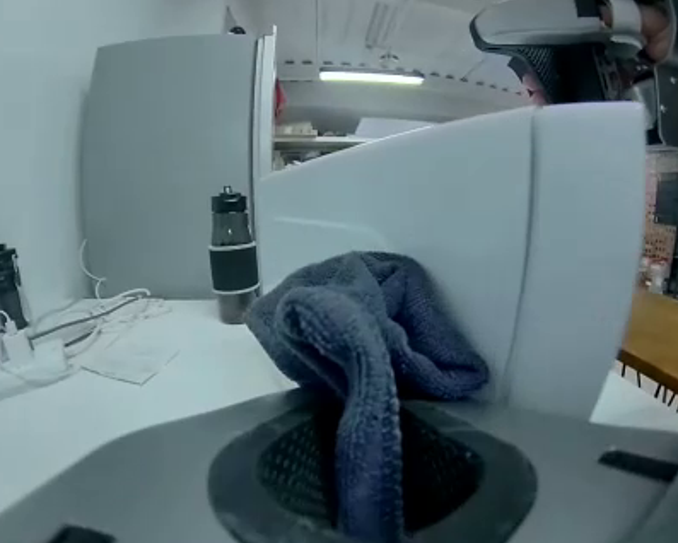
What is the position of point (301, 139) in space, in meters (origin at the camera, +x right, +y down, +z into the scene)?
(-0.471, -1.592, 2.892)

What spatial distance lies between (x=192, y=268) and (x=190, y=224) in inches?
4.76

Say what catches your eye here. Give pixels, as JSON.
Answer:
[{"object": "cloth", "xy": [368, 344]}]

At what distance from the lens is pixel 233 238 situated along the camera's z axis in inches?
18.64

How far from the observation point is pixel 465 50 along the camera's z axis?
2187 mm

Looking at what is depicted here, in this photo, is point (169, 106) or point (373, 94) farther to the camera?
point (373, 94)

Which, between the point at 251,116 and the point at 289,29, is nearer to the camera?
the point at 251,116

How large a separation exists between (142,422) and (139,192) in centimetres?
60.5

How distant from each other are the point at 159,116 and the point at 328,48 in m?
2.911

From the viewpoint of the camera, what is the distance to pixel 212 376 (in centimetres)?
33.6

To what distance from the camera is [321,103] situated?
318.9cm

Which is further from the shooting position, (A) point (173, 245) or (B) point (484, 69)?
(B) point (484, 69)

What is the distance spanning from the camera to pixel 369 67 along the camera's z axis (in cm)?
281.8

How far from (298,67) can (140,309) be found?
11.569 feet

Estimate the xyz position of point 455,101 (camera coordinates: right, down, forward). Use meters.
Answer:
(1.730, -2.581, 3.227)

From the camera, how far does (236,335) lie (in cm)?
46.0

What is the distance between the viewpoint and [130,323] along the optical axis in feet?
1.566

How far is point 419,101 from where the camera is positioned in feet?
10.596
